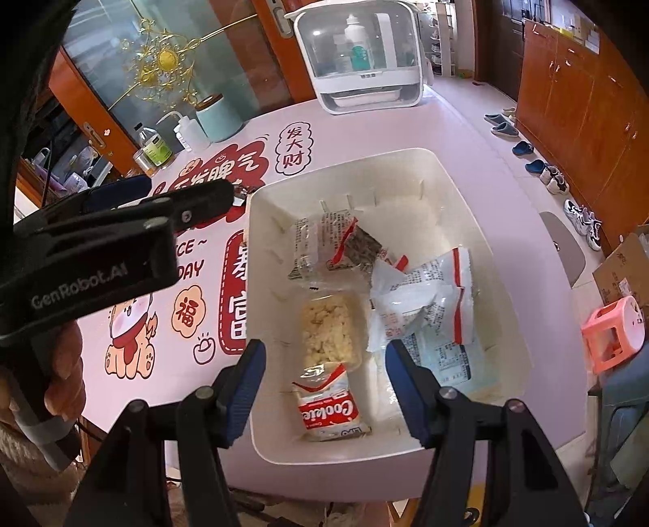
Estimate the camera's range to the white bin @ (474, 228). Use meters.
0.213 meters
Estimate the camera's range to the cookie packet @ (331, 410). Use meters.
0.224 meters
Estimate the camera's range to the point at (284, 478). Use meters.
0.220 meters
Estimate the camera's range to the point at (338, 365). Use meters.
0.239 meters
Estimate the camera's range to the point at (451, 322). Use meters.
0.196 meters
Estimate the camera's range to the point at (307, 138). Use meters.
0.485 meters
